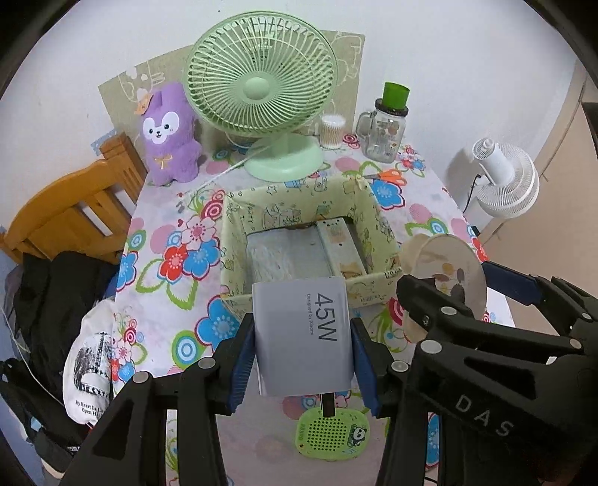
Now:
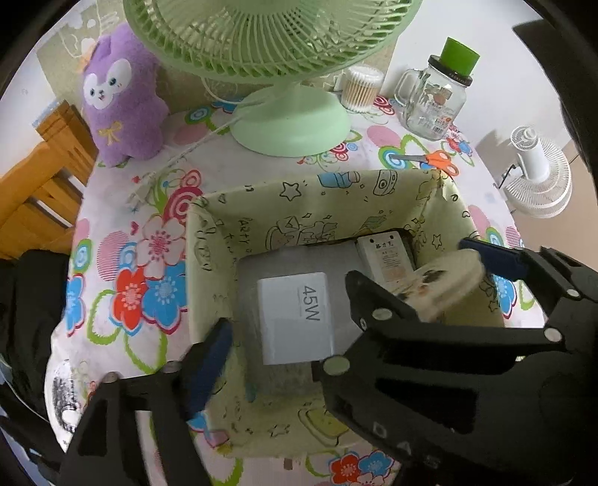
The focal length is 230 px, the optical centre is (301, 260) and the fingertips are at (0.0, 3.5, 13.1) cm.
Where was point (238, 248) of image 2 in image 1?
[247, 226]
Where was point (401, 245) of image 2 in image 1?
[344, 225]
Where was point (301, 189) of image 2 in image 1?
[276, 189]
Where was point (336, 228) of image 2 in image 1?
[300, 214]
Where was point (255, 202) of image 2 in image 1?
[255, 195]
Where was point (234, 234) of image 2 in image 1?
[245, 216]
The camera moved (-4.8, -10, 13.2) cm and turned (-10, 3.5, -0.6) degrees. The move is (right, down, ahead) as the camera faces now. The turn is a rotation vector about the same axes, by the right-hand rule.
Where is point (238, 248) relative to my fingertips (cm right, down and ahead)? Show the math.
Match in image 1: (247, 226)
Lens distortion: small
Corrected for the turn = (247, 226) rotated by (10, -3.5, 0.6) degrees = (230, 182)
Shift in y = 182 - 248 = -66 px
Pixels from centre = 182 - 260 = -78 px
Depth = (focal length * move down - pixels from centre * move ahead) / shift = (230 * (-10) - (-78) * 13.2) / (-66) = (-2300 - (-1029.6)) / (-66) = -1270.4 / (-66) = 19.2 cm
Right of the camera = (x - centre x) * depth / focal length = (238 - 301) * 19.2 / 230 = -5.3 cm
Down from the camera = (y - centre y) * depth / focal length = (248 - 260) * 19.2 / 230 = -1.0 cm
From the fingertips = (right, down, depth) - fingertips = (-5.3, -1.0, 19.2) - (0.0, 3.5, 13.1) = (-5.3, -4.5, 6.1) cm
Between the fingers? no
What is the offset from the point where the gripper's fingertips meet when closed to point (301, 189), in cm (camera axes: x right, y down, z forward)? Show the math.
Match in image 1: (276, 189)
Lens distortion: too large to triangulate
Estimated depth ≈ 13.6 cm
Right of the camera ≈ 0.0 cm
Down from the camera ≈ -4.4 cm
From the fingertips = (right, down, depth) - fingertips = (0.0, -4.4, 13.6) - (0.0, 3.5, 13.1) = (0.0, -7.9, 0.5) cm
Between the fingers? no
